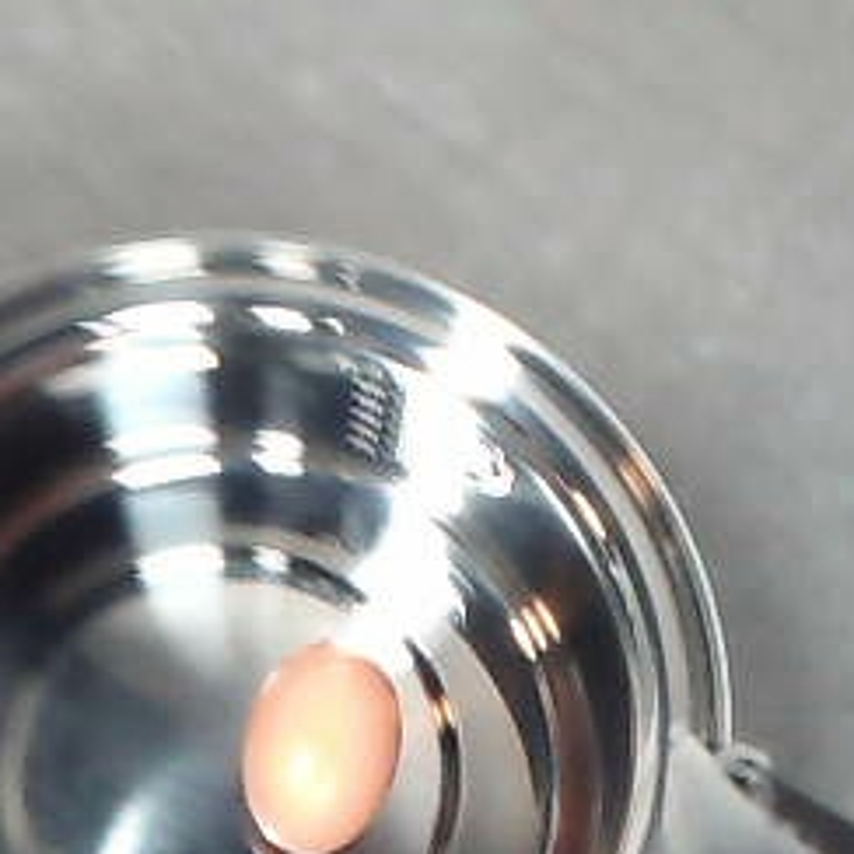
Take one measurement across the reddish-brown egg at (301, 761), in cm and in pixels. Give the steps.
Physical size ≈ 4.0 cm
Opposite edges: (243, 761), (397, 761)
Apparent size = 397 - 243 = 154 px
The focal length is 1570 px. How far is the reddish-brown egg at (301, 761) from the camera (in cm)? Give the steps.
Distance from the camera = focal length · physical size / apparent size = 1570 · 4.0 / 154 = 40.8 cm
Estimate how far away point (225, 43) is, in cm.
60.1
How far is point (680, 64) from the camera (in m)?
0.599
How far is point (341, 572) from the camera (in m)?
0.450
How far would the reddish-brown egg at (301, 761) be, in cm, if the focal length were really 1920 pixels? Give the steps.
Distance from the camera = focal length · physical size / apparent size = 1920 · 4.0 / 154 = 49.9 cm
